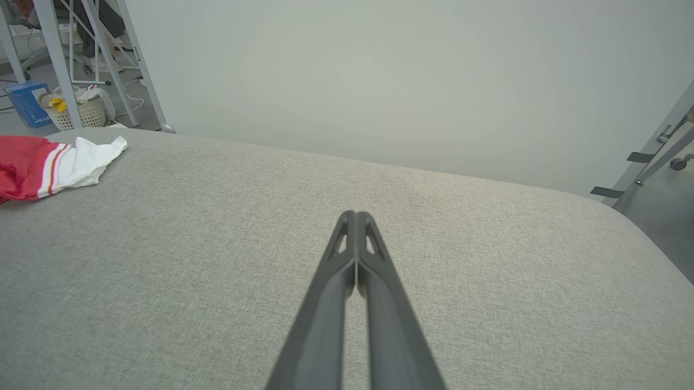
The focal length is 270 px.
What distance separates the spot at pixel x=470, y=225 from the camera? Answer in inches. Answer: approx. 12 inches
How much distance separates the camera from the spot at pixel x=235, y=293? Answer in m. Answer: approx. 0.22 meters
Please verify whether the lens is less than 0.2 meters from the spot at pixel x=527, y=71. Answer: no
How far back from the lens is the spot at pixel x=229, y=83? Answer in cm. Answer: approx. 61 centimeters
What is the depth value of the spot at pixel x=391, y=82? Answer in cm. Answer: approx. 51 centimeters
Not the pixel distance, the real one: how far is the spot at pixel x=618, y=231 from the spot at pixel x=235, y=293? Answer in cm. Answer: approx. 46 centimeters
